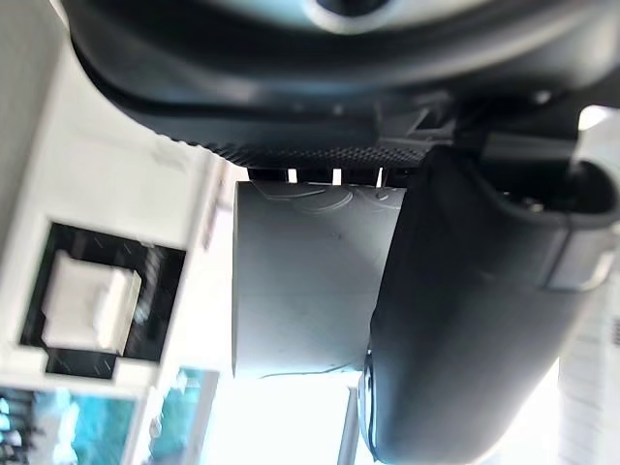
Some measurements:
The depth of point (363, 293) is 9.0 cm.
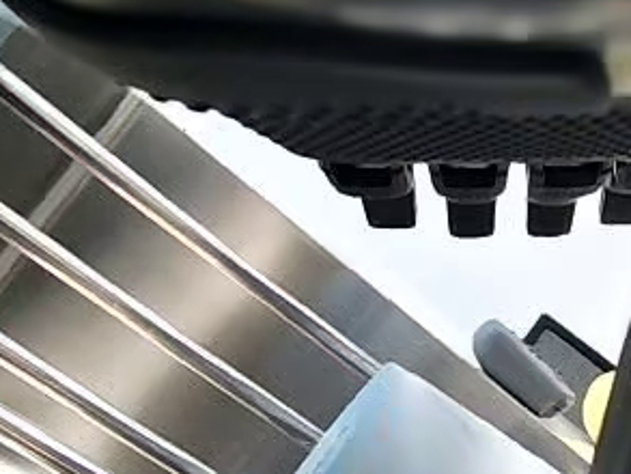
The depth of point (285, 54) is 5.9 cm.
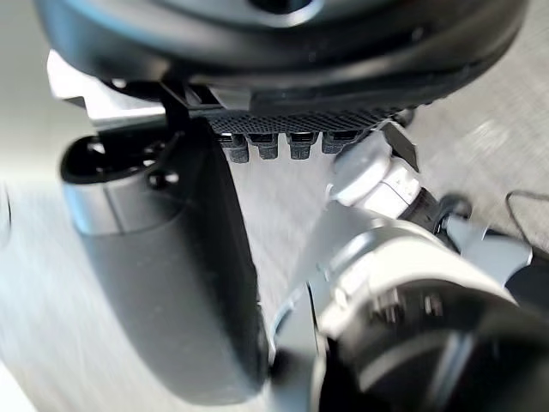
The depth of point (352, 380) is 6.6 cm.
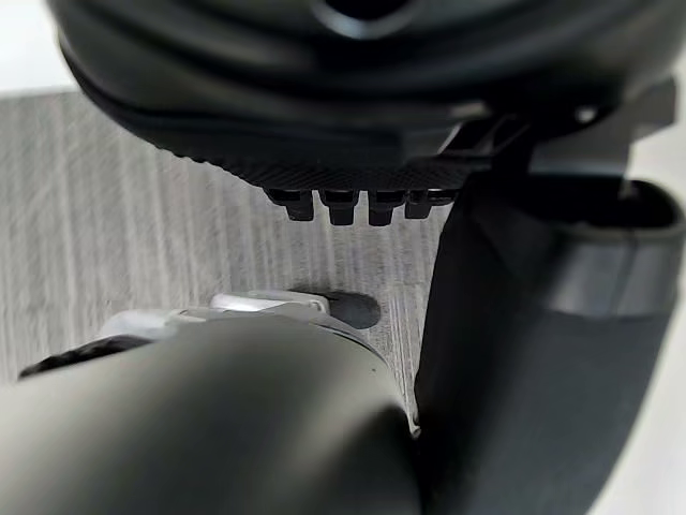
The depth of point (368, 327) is 58.5 cm.
